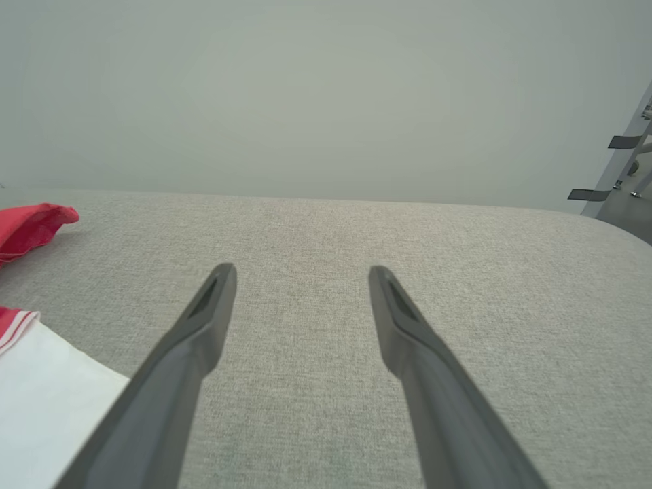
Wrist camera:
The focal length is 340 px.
Quick one: depth of the point at 5,332?
The point at 5,332 sits 0.180 m from the camera.
The point at 415,58 is how far from the camera?
The estimated depth of the point at 415,58 from the camera is 0.484 m.
The point at 134,263 further away than the point at 378,390?
yes
How far off is the point at 378,390 from the point at 5,332?
The vector from the point at 5,332 to the point at 378,390 has a length of 0.226 m.
Is the point at 492,221 at a shallower depth than the point at 73,310?
no
Give me the depth of the point at 585,222.
The point at 585,222 appears at a camera distance of 0.386 m.
Now find how far the point at 415,58 is from the point at 134,263.
The Euclidean distance from the point at 134,263 to the point at 415,58 measures 0.460 m.
